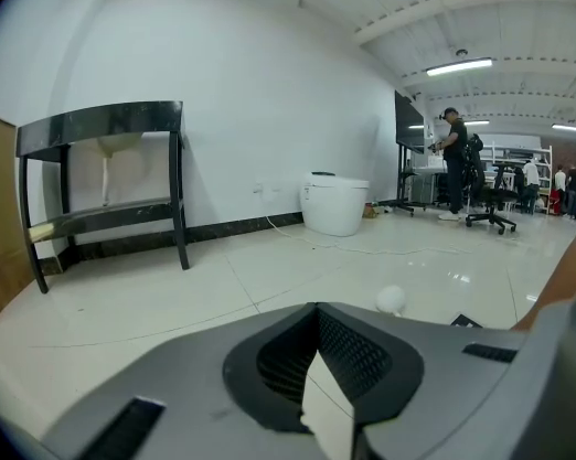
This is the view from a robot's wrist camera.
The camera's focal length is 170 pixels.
Looking through the camera, the spot at <195, 108> is about 107.6cm away.
Judging by eye, the spot at <219, 113> is 117.2cm from the camera.
Measured point to point, the spot at <195, 85> and the spot at <222, 258> are 136.7cm apart.
